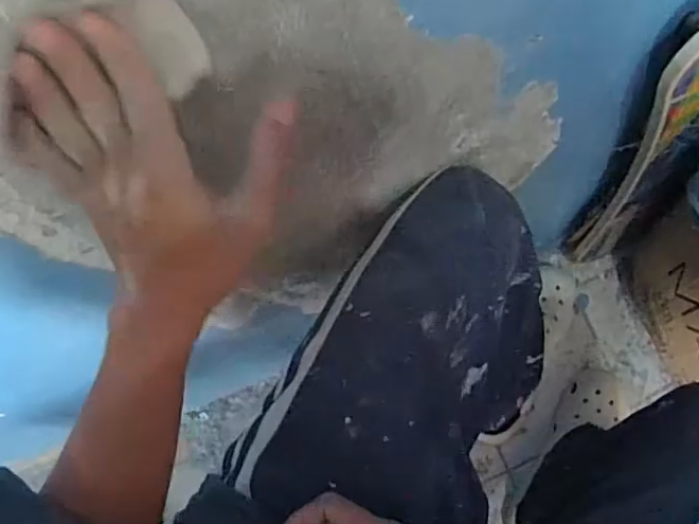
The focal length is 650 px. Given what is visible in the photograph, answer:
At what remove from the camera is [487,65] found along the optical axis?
0.403m

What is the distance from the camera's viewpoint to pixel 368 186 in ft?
1.629

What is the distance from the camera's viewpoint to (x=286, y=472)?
0.441 metres

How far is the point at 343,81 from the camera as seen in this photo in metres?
0.348

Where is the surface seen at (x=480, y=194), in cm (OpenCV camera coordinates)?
(9.9, -5.0, 48.0)

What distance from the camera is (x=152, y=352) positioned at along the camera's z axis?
33.6 cm

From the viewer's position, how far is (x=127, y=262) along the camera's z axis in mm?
316

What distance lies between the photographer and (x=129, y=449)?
1.175 feet

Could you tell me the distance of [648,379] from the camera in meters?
0.887

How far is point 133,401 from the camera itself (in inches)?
13.66

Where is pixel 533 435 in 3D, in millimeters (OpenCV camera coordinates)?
(275, 252, 906)
